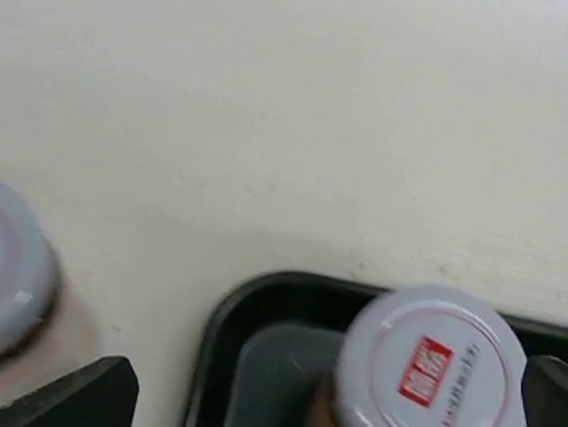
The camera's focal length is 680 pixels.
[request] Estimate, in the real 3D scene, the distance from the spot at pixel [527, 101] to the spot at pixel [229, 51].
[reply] 16 cm
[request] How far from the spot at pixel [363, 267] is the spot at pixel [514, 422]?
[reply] 13 cm
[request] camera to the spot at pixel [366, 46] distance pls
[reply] 38 cm
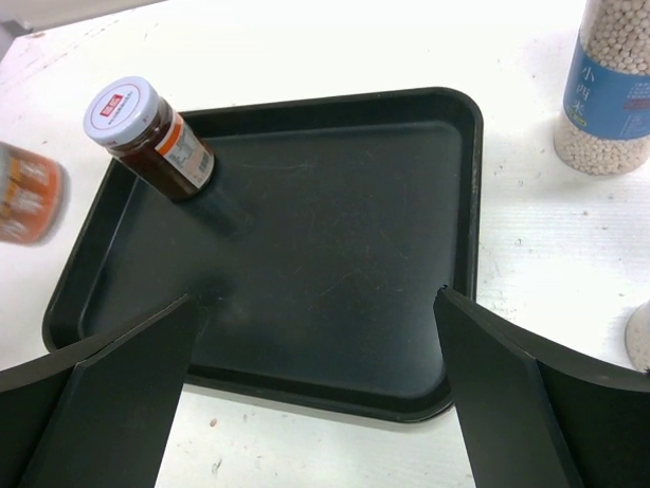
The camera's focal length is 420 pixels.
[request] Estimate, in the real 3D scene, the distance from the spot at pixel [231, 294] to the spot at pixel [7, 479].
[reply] 26 cm
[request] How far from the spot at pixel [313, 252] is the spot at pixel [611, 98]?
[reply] 21 cm
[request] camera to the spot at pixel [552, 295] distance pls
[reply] 25 cm
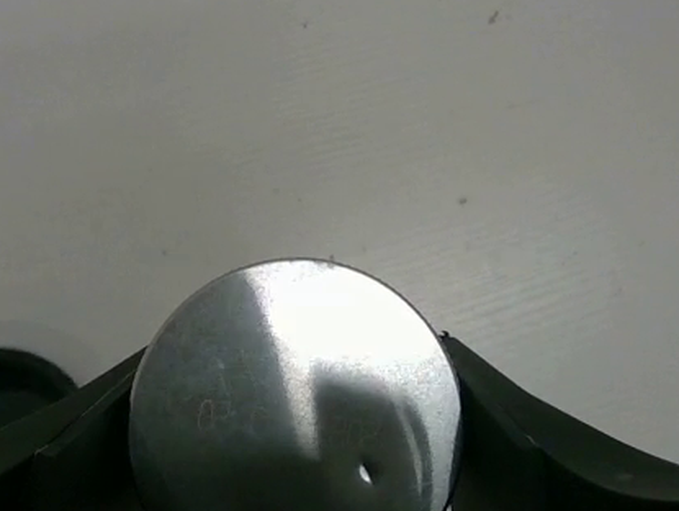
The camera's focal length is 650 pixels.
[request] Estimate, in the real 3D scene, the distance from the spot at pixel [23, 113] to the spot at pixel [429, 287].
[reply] 19 cm
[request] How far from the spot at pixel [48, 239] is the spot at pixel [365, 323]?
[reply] 21 cm
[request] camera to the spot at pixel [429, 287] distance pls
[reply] 27 cm
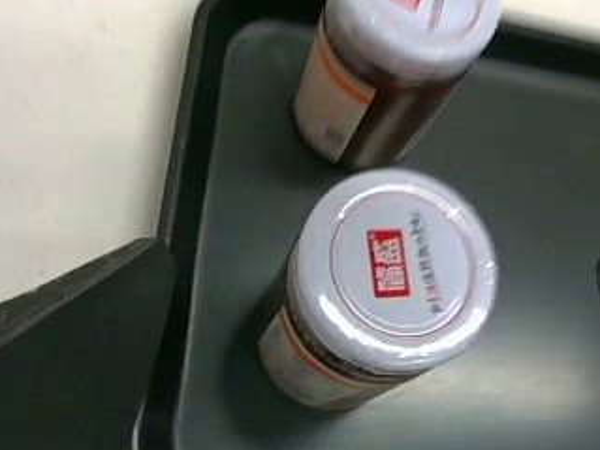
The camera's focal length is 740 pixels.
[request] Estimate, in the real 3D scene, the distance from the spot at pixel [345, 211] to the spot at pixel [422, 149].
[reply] 14 cm
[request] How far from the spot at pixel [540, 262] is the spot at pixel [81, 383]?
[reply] 26 cm
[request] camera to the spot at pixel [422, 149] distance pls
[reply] 34 cm
